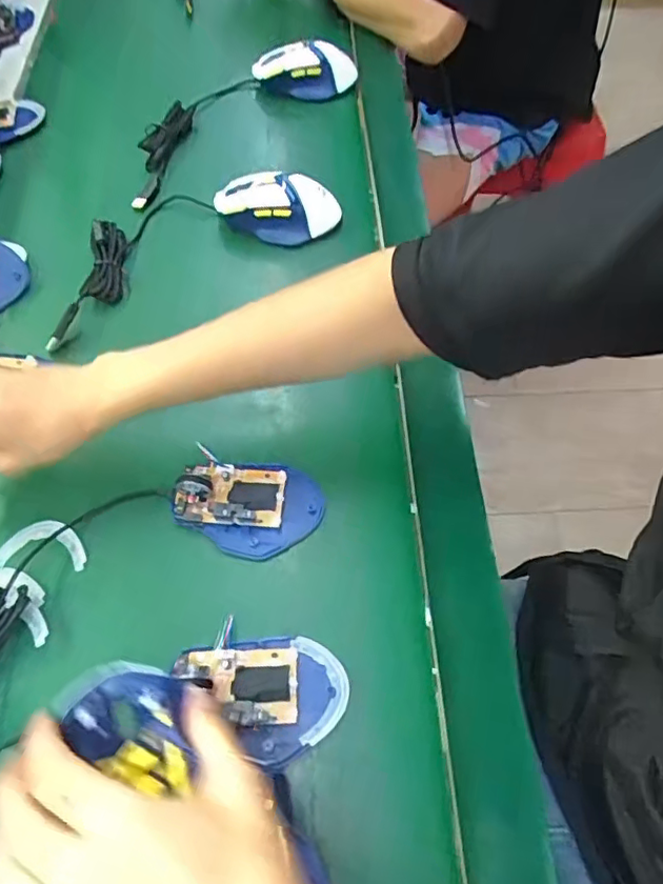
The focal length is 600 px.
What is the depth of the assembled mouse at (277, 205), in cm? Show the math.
Endpoints: (213, 201), (342, 216)
Actual size ≈ 12.8 cm
Size in the image = √((342 − 213)² + (216 − 201)²) = 130 px
Distance from the camera = focal length × actual size / size in the image = 600 × 12.8 / 130 = 59.1 cm
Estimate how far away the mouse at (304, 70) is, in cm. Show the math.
Endpoints: (251, 70), (357, 70)
Actual size ≈ 12.8 cm
Size in the image = 357 − 251 = 106 px
Distance from the camera = focal length × actual size / size in the image = 600 × 12.8 / 106 = 72.5 cm
